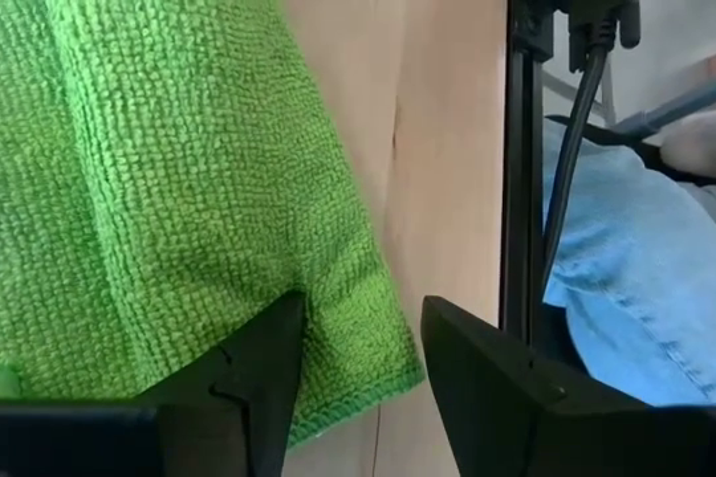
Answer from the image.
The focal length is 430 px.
Relative to the gripper's fingertips, the lime-green towel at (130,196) is positioned 5.1 cm left, 3.4 cm up and 1.1 cm back.
